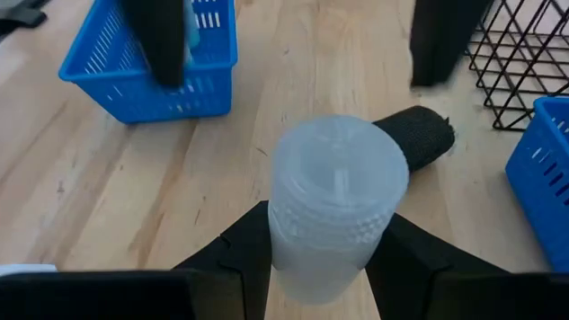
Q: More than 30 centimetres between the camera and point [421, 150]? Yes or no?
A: no
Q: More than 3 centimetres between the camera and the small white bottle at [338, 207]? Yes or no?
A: yes
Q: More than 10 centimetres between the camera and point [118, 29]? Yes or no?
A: yes
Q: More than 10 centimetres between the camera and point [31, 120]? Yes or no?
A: yes
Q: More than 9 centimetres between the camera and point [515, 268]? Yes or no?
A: yes
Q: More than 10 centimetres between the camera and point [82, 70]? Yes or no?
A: yes
